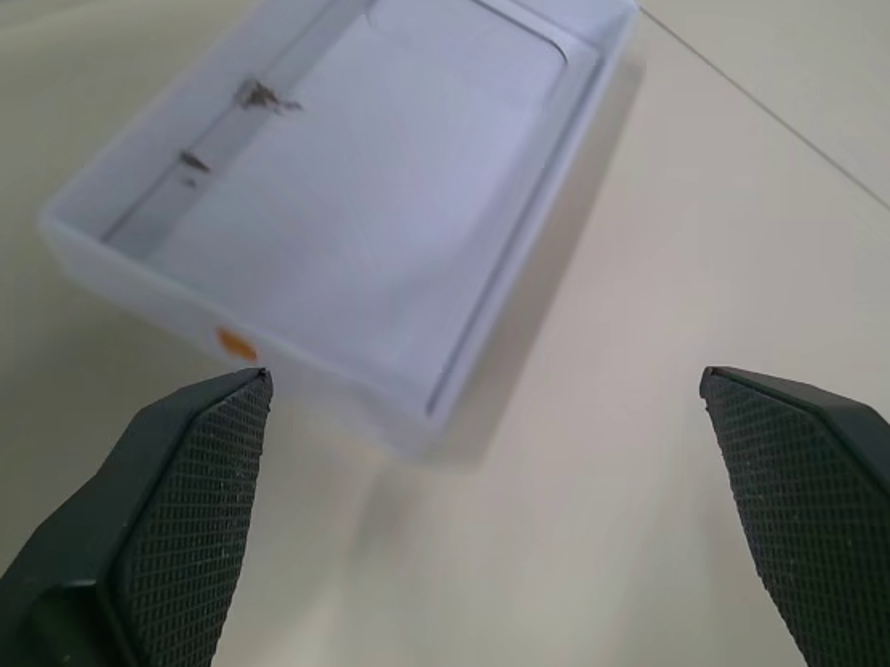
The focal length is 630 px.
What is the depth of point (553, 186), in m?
0.202
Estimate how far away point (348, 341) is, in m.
0.163
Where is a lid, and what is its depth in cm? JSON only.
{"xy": [360, 187], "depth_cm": 18.7}
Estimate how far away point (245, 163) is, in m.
0.180
